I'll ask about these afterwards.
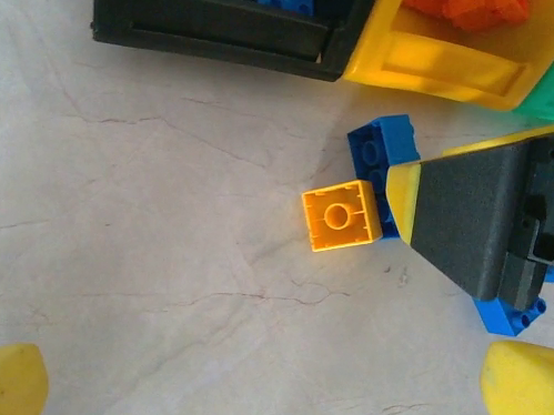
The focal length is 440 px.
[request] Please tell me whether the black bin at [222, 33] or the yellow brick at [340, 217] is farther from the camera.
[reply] The yellow brick is the farther one.
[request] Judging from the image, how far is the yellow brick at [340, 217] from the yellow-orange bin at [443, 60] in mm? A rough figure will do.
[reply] Straight line: 100 mm.
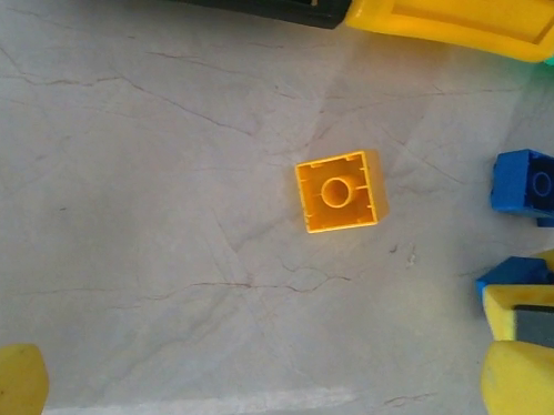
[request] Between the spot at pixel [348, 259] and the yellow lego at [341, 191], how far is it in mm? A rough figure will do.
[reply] Straight line: 38 mm.
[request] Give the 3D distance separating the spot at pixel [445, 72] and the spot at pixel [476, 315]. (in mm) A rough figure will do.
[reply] Close to 135 mm.
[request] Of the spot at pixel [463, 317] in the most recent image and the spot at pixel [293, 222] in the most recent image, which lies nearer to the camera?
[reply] The spot at pixel [293, 222] in the most recent image is closer.
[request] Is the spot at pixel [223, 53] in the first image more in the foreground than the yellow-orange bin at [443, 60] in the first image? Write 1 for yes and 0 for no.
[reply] 1
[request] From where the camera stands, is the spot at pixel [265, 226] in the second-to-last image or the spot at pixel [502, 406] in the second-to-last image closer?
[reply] Going with the spot at pixel [502, 406] in the second-to-last image.
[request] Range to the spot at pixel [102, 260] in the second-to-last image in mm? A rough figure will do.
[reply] Maybe 194 mm.
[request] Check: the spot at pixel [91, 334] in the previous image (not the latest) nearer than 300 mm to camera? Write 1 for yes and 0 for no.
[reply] 1
